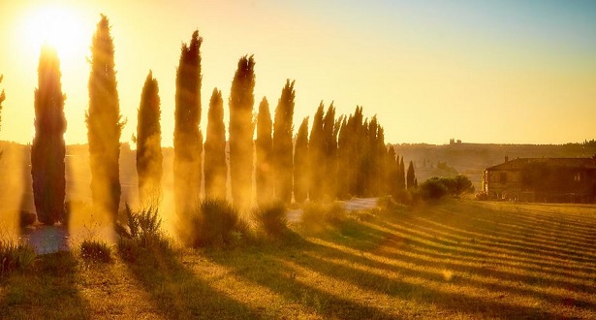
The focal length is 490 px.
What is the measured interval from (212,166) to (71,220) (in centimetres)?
753

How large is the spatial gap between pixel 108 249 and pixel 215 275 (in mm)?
2700

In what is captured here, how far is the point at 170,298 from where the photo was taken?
26.2 ft

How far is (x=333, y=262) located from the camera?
12.0 meters

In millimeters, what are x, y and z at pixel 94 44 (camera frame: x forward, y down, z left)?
(21297, -5052, 8877)

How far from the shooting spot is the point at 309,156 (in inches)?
1390

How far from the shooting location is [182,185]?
22.9 metres

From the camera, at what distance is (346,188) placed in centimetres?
4084

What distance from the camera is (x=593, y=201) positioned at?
5528cm

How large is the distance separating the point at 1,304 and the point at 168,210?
1041 centimetres

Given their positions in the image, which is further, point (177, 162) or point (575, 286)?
point (177, 162)

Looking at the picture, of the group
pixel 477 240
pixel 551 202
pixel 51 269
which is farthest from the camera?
pixel 551 202

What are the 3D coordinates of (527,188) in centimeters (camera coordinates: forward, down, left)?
(6125, 359, -2881)

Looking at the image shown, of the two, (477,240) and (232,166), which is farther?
(232,166)

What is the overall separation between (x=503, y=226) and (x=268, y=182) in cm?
1334

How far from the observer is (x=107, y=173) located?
20953mm

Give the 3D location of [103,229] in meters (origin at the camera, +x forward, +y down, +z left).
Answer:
(17.22, 2.44, 6.87)

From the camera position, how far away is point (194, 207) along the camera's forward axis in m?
14.2

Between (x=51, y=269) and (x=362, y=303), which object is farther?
(x=51, y=269)

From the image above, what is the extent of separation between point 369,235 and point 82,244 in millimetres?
10391

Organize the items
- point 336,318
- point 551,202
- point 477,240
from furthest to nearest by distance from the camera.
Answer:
point 551,202 > point 477,240 > point 336,318

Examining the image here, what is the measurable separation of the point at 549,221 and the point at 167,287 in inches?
992

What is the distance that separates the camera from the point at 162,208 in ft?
63.5
